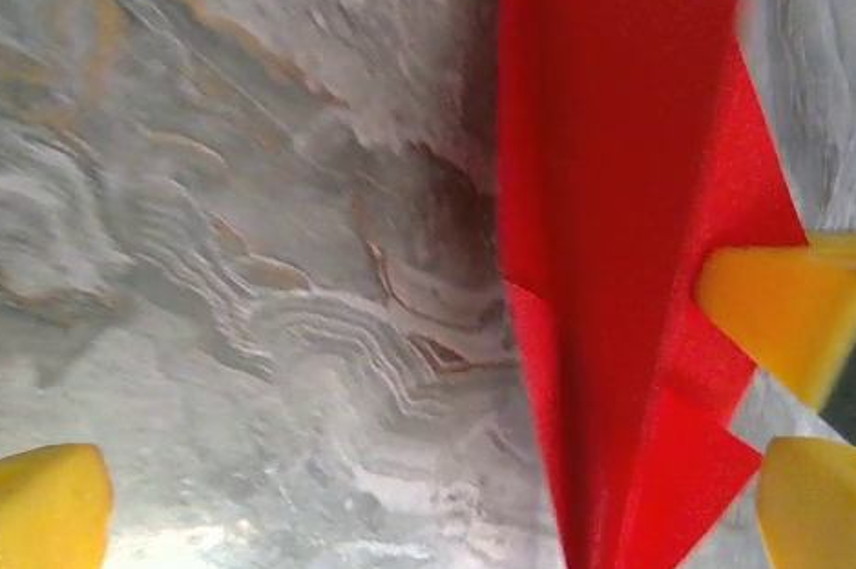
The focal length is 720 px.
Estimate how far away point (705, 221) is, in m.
0.176
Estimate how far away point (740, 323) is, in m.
0.169
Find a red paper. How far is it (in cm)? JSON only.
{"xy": [639, 165], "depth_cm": 14.6}
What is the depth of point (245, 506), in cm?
13.9
